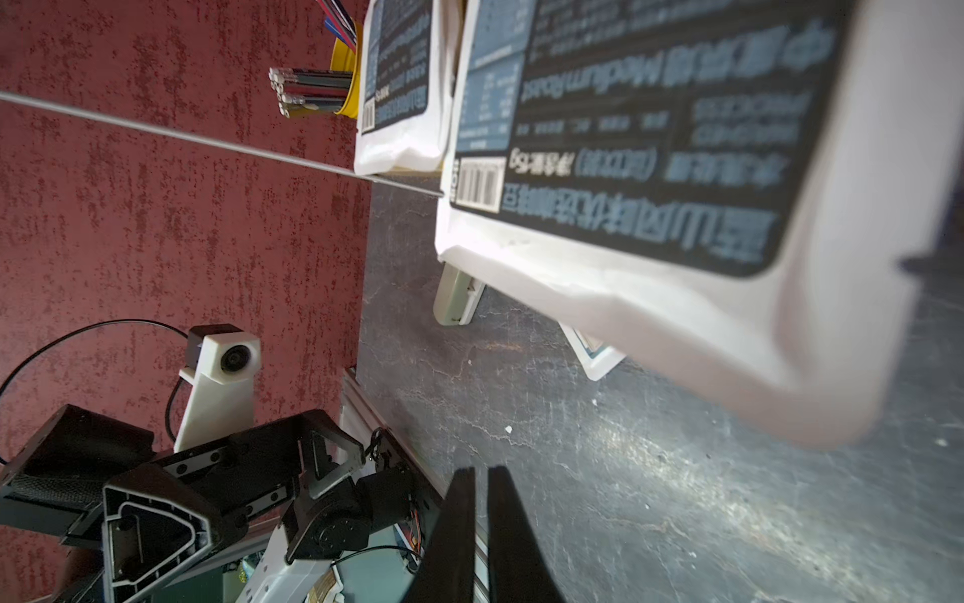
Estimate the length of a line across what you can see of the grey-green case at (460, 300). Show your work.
Actual size ≈ 4.5 cm
Opposite edges: (436, 291), (476, 307)
Apparent size = √((476 − 436)² + (307 − 291)²) = 43 px
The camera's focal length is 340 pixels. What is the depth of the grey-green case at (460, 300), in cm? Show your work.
Depth = focal length × actual size ÷ apparent size = 340 × 4.5 ÷ 43 = 35.6 cm
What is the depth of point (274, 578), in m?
0.342
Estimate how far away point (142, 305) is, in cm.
50.1
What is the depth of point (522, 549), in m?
0.066
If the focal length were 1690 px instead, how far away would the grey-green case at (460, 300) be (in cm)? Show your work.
Depth = focal length × actual size ÷ apparent size = 1690 × 4.5 ÷ 43 = 176.9 cm
